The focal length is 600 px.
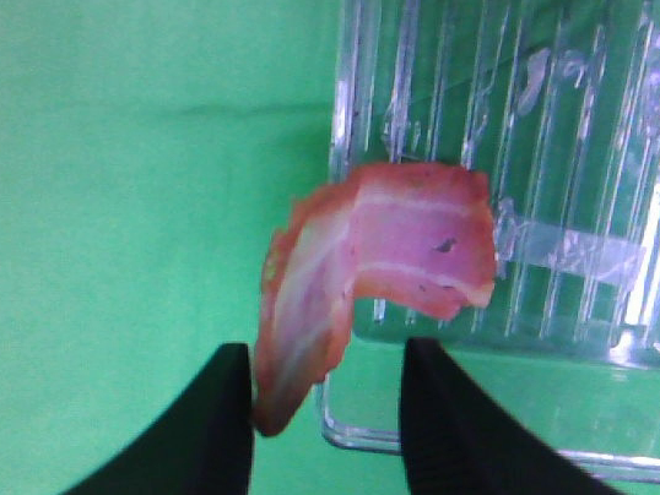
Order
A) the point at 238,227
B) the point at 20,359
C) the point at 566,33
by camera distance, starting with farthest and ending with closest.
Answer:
the point at 20,359
the point at 238,227
the point at 566,33

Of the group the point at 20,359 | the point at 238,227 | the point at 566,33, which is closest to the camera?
the point at 566,33

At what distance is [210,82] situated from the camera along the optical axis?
18.7cm

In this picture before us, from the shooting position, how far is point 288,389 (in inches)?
4.41

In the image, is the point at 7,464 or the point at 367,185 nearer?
the point at 367,185

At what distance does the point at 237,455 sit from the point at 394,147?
110 millimetres

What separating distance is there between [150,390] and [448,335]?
109mm

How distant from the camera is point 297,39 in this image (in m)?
0.18

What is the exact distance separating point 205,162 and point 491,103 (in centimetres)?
9.2

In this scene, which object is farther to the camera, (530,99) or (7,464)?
(7,464)

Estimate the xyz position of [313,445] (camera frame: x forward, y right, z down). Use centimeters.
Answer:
(22.6, -0.6, 7.3)

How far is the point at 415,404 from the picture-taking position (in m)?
0.12

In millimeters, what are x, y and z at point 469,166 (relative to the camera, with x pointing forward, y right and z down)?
(189, 44, -26)

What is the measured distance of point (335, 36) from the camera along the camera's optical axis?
18.1cm

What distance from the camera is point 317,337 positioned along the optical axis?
0.12m

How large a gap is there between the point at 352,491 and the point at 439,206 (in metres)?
0.12

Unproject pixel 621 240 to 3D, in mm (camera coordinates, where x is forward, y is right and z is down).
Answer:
(194, 92, -2)

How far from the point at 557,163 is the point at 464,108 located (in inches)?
1.32

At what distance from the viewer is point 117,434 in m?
0.23

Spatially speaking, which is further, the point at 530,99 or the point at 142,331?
the point at 142,331

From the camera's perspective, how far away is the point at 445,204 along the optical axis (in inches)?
7.42

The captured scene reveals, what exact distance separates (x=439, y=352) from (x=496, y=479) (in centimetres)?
3.3

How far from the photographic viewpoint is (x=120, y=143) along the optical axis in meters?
0.20
